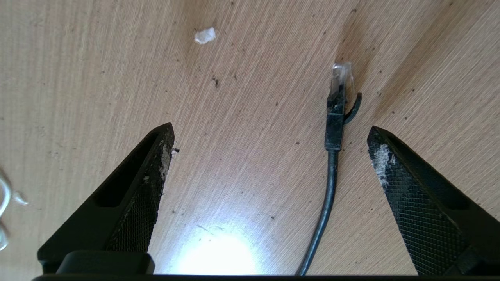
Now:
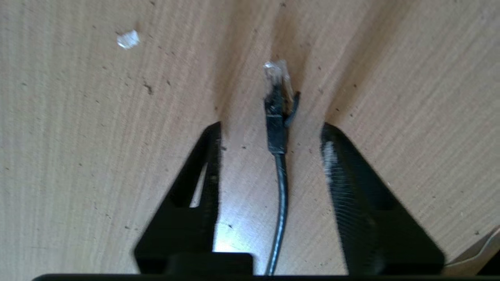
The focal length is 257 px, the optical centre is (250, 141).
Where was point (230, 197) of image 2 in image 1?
[277, 190]
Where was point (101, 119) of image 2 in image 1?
[167, 108]
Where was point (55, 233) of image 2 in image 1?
hidden
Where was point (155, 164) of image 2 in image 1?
[210, 153]
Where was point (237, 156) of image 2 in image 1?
[290, 150]
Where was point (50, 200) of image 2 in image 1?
hidden
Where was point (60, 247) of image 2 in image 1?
hidden
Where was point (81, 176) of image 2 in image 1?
hidden
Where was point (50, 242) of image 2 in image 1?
hidden
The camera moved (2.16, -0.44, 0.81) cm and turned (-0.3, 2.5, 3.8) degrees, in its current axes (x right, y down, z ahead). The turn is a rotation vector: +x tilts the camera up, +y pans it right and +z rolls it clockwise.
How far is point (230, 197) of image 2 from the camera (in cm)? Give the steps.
Match in image 1: (277, 190)
Lens distortion: small
Without the rotation = (277, 190) rotated by (0.3, -2.5, -3.8) degrees = (269, 187)
Shift in x = 269 - 230 = 39 px
Pixels from centre = 269 - 250 = 19 px
Depth = (focal length * move right - pixels from centre * move ahead) / shift = (257 * 2.16 - 19 * 0.81) / 39 = (555.12 - 15.39) / 39 = 539.73 / 39 = 13.8 cm
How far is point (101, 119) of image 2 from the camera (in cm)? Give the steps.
Match in image 1: (167, 108)
Lens distortion: small
Without the rotation = (167, 108) rotated by (0.3, -2.5, -3.8) degrees = (152, 112)
Shift in x = 152 - 101 = 51 px
Pixels from centre = 152 - 250 = -98 px
Depth = (focal length * move right - pixels from centre * move ahead) / shift = (257 * 2.16 - (-98) * 0.81) / 51 = (555.12 - (-79.38)) / 51 = 634.5 / 51 = 12.4 cm
